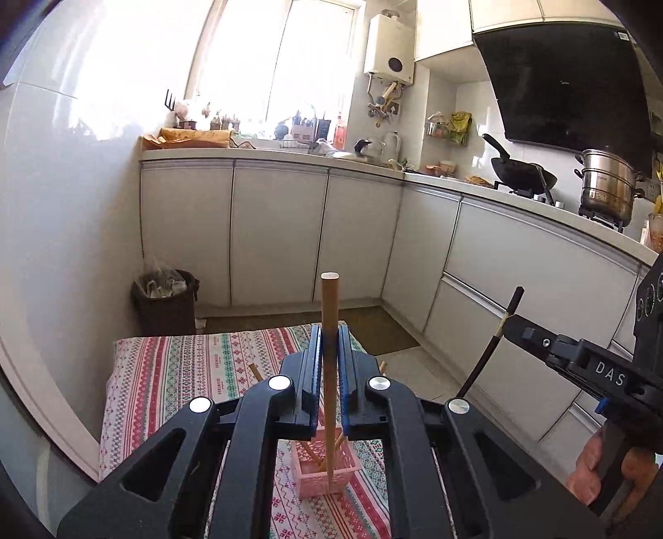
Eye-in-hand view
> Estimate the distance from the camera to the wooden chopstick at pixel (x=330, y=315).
11.5 centimeters.
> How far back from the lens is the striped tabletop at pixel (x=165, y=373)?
42.7 centimeters.
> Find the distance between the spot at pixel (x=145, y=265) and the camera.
89.2 centimeters.
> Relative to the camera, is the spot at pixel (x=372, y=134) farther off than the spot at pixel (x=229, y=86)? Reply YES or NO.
YES.
